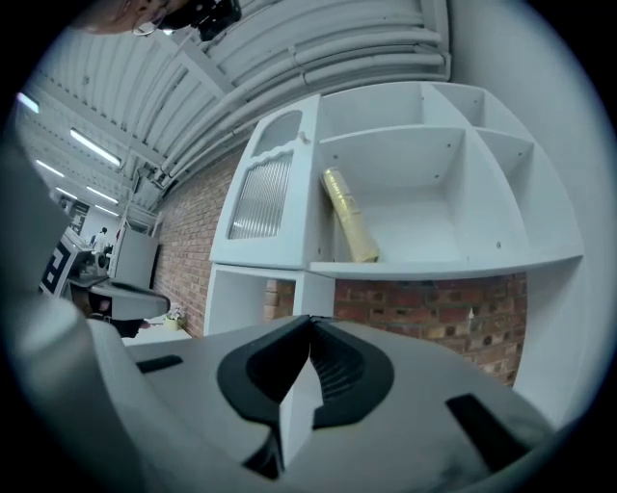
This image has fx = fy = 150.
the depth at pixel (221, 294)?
~368 mm
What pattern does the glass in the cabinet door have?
Vertical ribbed lines
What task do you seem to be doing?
Handling an item at a shelf unit
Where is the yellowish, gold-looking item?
Leaning inside the white shelf unit
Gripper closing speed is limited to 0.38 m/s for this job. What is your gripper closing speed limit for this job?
0.38 m/s
